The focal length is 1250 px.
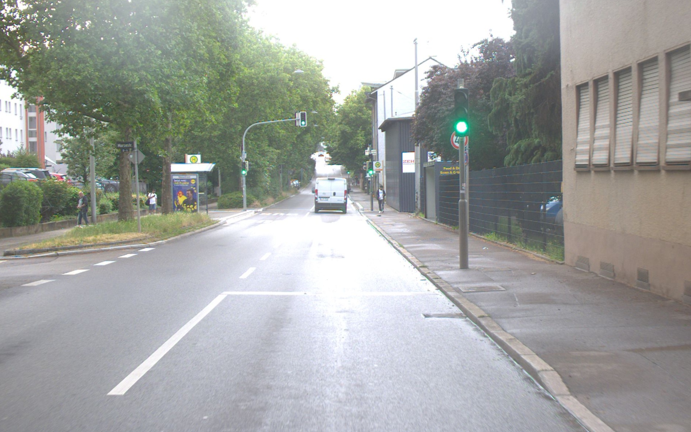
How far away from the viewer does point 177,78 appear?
125 feet

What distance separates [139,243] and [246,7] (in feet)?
67.6

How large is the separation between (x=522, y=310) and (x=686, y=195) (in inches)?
96.0

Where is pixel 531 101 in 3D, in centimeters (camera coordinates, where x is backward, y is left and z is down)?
(-2516, -374, -229)

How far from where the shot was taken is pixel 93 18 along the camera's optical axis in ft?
121

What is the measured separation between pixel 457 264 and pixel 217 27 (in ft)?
80.0

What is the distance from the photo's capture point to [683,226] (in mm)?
15300

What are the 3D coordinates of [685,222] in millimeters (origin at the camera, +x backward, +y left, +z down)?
(-15247, -4135, 76)

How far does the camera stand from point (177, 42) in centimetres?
3806

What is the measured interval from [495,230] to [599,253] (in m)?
14.3

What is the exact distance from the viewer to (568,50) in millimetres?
25925

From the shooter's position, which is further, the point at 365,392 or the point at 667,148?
the point at 667,148

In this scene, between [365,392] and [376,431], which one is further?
[365,392]

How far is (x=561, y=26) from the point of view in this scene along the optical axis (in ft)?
84.1

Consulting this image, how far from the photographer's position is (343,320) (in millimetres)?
14810

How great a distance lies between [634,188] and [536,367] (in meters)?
7.95

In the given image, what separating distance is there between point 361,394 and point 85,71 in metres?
27.7

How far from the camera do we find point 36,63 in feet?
129

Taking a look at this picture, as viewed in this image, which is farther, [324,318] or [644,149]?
[644,149]

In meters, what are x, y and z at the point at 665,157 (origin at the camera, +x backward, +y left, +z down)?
(-15.87, -4.06, -0.74)

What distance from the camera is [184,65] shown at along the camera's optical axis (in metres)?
39.2

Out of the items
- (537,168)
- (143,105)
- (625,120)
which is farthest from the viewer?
(143,105)

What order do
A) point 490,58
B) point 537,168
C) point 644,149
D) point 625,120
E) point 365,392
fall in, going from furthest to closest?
1. point 490,58
2. point 537,168
3. point 625,120
4. point 644,149
5. point 365,392
